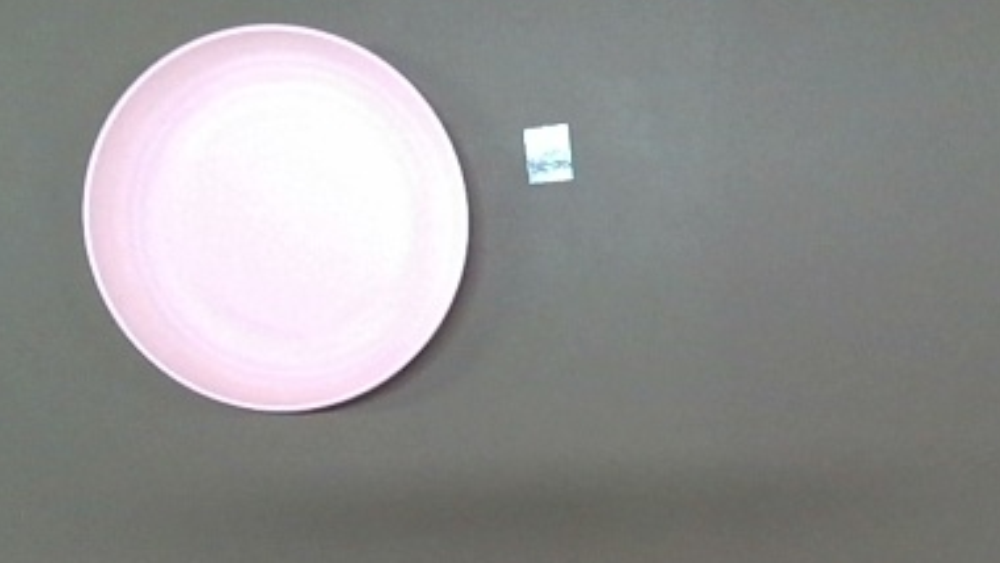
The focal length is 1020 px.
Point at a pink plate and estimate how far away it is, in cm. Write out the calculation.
Position in the image: (272, 198)
Edges: (85, 217), (467, 217)
Span in pixels = 467 - 85 = 382 px
Physical span ≈ 19.7 cm
Distance from the camera = focal length · physical span / span in pixels = 1020 · 19.7 / 382 = 52.6 cm
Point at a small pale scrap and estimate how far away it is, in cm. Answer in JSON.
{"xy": [546, 143], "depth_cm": 54.9}
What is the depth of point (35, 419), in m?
0.56
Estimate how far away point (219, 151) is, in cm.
53.7
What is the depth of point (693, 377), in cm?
56.4
